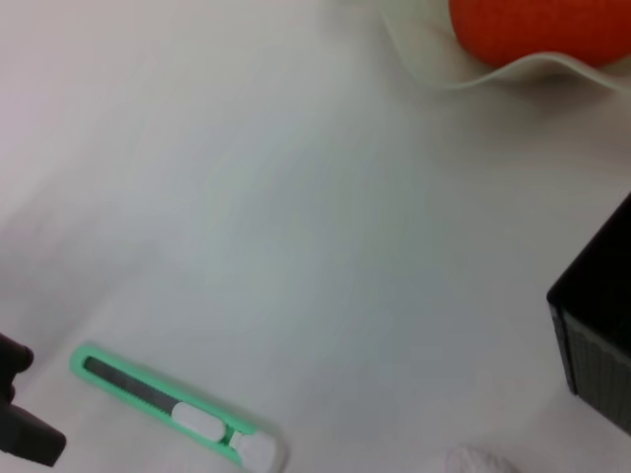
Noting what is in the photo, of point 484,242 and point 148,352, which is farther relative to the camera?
point 148,352

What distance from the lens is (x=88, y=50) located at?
0.407 meters

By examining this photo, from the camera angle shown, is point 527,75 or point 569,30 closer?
point 569,30

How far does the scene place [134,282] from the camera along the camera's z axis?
309 millimetres

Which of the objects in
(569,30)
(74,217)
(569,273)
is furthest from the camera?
(74,217)

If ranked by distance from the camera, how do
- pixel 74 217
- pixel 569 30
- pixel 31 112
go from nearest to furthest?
1. pixel 569 30
2. pixel 74 217
3. pixel 31 112

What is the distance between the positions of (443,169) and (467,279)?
5.3 cm

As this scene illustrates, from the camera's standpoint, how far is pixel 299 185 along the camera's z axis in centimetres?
29.4

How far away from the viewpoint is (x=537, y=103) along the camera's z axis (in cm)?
26.1

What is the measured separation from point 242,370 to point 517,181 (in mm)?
144

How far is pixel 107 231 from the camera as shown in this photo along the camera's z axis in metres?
0.332

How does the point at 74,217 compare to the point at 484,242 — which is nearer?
the point at 484,242

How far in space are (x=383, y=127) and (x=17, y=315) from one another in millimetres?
224

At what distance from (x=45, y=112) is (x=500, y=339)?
325mm

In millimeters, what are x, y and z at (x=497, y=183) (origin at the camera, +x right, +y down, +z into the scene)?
(74, -23, 254)

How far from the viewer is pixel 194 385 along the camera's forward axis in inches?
10.67

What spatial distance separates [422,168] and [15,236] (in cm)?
24.7

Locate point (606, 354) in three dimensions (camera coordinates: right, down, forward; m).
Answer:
(0.060, 0.024, 0.127)

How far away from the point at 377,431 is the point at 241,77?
21.0cm

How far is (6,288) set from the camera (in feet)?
1.129

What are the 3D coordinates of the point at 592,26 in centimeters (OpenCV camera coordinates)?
(9.5, -7.5, 21.2)

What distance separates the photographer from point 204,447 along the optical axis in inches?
10.14

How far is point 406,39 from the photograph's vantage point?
248 millimetres
